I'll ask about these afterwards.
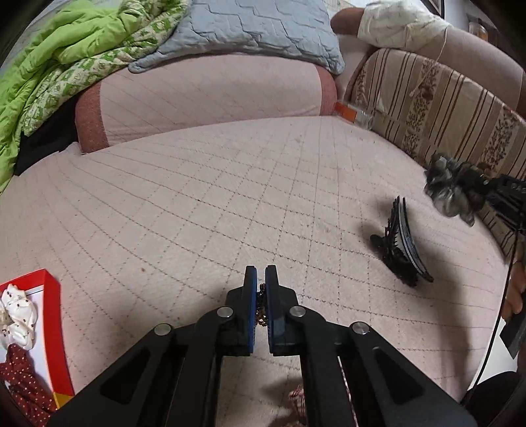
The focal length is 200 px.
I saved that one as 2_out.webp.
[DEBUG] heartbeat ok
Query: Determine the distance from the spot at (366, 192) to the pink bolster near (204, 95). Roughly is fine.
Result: 42 centimeters
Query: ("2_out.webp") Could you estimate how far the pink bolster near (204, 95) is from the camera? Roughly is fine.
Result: 41 centimeters
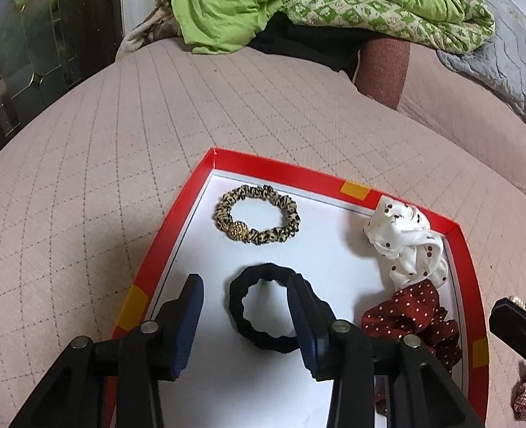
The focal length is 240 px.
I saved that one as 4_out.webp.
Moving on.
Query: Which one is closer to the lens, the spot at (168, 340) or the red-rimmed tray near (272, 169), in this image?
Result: the spot at (168, 340)
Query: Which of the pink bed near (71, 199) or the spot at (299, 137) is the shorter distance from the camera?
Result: the pink bed near (71, 199)
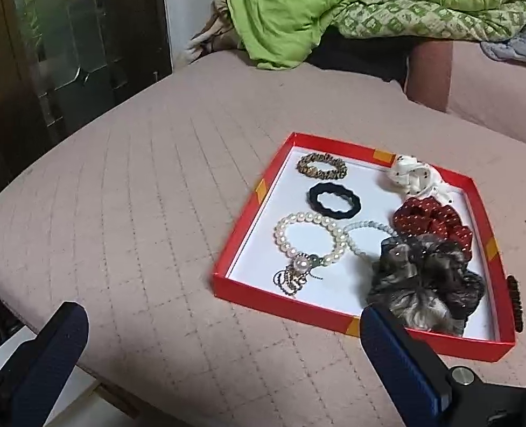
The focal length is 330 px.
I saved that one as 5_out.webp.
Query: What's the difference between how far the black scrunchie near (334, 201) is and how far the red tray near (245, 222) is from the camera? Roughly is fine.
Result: 5 centimeters
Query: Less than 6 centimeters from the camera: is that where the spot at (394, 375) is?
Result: no
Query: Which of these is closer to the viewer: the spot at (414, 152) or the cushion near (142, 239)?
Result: the cushion near (142, 239)
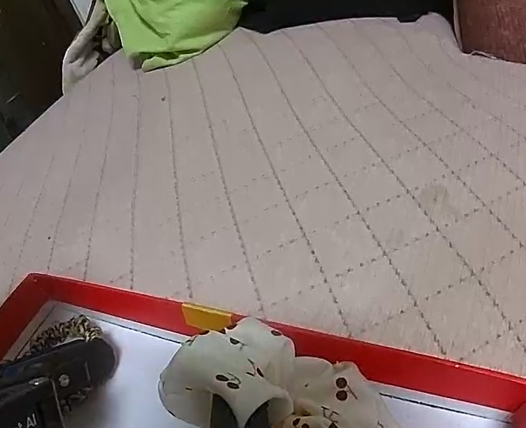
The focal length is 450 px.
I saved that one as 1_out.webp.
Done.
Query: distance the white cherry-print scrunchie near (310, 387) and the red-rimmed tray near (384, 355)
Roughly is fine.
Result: 3 centimeters
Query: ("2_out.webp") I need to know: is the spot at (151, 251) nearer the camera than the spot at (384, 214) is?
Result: yes
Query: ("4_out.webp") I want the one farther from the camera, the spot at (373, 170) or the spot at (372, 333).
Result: the spot at (373, 170)
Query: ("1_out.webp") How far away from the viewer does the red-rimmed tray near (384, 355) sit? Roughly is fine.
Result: 15 centimeters
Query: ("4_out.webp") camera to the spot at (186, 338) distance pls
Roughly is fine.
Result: 8 centimeters
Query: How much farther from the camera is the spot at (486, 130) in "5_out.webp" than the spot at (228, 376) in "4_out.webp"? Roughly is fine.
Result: 49 centimeters
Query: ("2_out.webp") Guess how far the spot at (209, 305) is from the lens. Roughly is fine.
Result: 15 centimeters
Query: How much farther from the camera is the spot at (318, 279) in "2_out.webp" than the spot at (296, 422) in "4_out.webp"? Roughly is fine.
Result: 9 centimeters
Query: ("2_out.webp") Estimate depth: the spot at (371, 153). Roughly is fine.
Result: 41 centimeters
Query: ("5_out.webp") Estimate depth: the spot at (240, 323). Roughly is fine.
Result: 26 centimeters
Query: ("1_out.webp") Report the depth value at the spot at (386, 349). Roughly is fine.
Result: 15 centimeters
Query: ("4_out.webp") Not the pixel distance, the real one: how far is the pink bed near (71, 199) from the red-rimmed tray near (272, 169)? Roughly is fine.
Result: 19 centimeters
